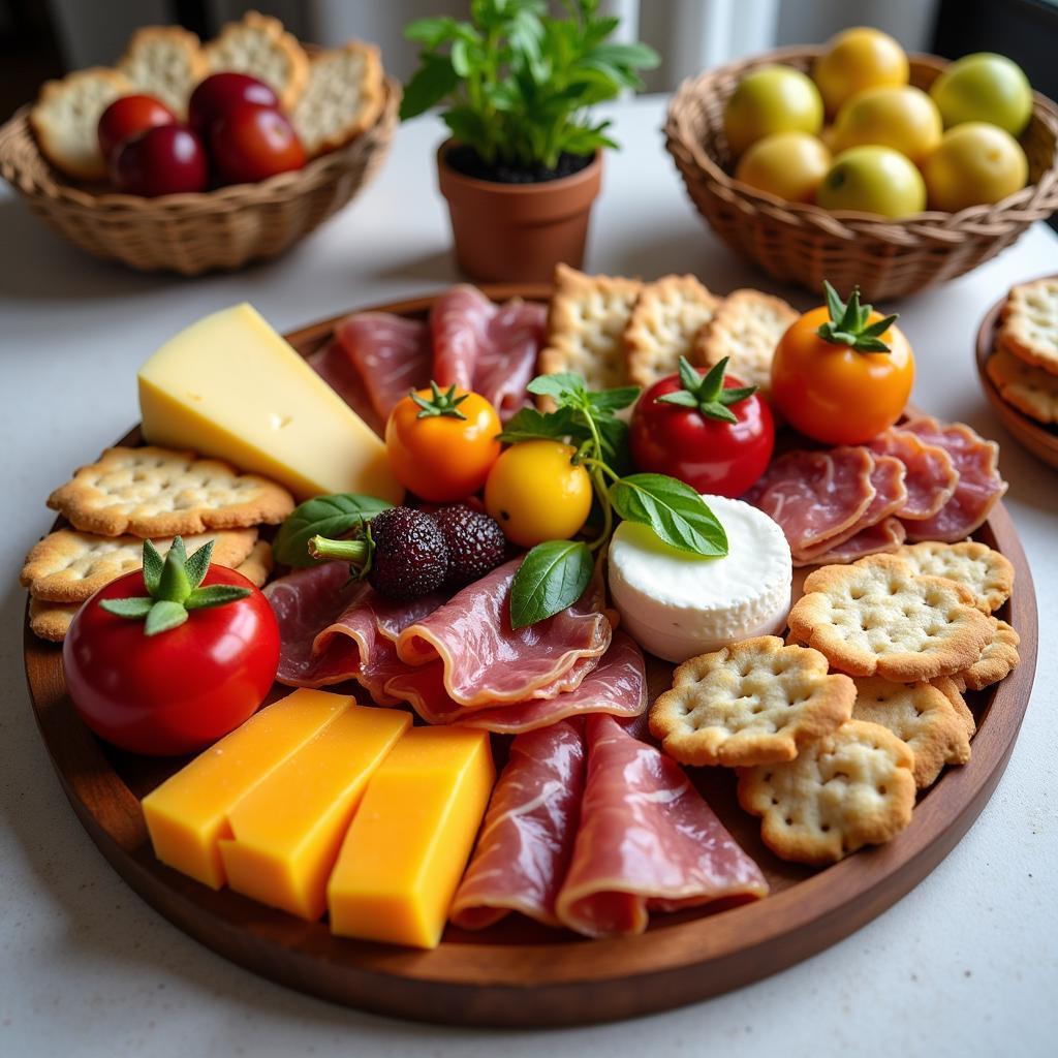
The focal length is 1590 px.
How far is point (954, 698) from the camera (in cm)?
57.5
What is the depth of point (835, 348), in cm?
65.4
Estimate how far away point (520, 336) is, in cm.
74.1
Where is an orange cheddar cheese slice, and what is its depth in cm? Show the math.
Pixel: (411, 837)
Opposite edges: (367, 938), (460, 729)
Span in the image = √((460 − 367)² + (938 − 729)²) = 229 px
Real span ≈ 7.5 cm
Distance from the camera = focal length × real span ÷ span in the image = 1590 × 7.5 ÷ 229 = 52.1 cm
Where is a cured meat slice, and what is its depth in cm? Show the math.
Pixel: (645, 842)
Opposite edges: (596, 715), (672, 910)
Span in the image = √((672 − 596)² + (910 − 715)²) = 209 px
Real span ≈ 6.9 cm
Distance from the camera = focal length × real span ÷ span in the image = 1590 × 6.9 ÷ 209 = 52.5 cm
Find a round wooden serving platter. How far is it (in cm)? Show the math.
Pixel: (543, 954)
Opposite edges: (129, 879), (966, 828)
Span in the image = √((966 − 129)² + (879 − 828)²) = 839 px
Real span ≈ 27.4 cm
Distance from the camera = focal length × real span ÷ span in the image = 1590 × 27.4 ÷ 839 = 51.9 cm
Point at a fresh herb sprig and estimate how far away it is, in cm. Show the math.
Pixel: (612, 494)
Opposite edges: (580, 596), (597, 393)
Span in the image = √((597 − 580)² + (596 − 393)²) = 204 px
Real span ≈ 7.9 cm
Distance from the camera = focal length × real span ÷ span in the image = 1590 × 7.9 ÷ 204 = 61.6 cm
